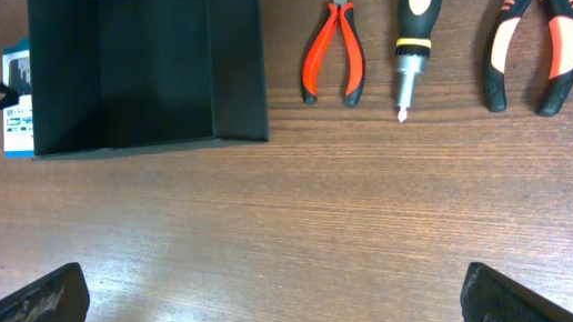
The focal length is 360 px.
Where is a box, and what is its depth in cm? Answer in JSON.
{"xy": [147, 71], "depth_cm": 37.6}
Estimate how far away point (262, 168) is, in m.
0.325
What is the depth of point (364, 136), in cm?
29.2
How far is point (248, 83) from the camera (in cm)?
29.8
